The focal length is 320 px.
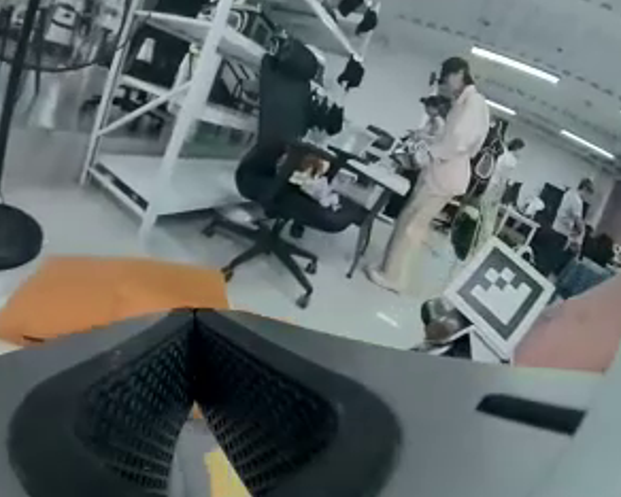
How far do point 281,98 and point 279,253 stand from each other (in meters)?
0.760

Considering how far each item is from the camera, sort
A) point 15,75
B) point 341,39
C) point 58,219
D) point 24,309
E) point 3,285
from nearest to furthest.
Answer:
1. point 24,309
2. point 15,75
3. point 3,285
4. point 58,219
5. point 341,39

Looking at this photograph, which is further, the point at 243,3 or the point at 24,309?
the point at 243,3

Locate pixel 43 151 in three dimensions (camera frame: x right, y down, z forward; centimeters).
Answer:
(-125.3, -40.2, 112.0)

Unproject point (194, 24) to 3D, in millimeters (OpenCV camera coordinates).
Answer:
(-422, -905, 1025)

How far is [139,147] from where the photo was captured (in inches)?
65.84

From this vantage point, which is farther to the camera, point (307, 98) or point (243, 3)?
point (307, 98)

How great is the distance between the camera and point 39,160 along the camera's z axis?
112.1 centimetres

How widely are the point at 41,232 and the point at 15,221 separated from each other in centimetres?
10.9

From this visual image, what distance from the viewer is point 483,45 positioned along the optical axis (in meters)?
4.084

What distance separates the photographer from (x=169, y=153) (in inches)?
46.65

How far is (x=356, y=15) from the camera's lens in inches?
82.91

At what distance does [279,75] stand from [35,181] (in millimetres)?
1348

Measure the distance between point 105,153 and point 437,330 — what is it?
5.907 ft

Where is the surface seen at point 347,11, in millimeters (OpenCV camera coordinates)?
(363, -1543, 1852)

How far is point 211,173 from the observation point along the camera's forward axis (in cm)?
209.3

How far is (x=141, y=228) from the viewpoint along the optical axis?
1301 millimetres

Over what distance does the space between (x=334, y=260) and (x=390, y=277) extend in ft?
1.195

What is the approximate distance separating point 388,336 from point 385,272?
0.553 metres

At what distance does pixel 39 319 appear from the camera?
0.485 m

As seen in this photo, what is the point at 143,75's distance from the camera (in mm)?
1609

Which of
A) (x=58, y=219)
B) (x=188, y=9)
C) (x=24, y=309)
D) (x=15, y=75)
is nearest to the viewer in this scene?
(x=24, y=309)

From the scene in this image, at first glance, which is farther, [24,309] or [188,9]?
[188,9]
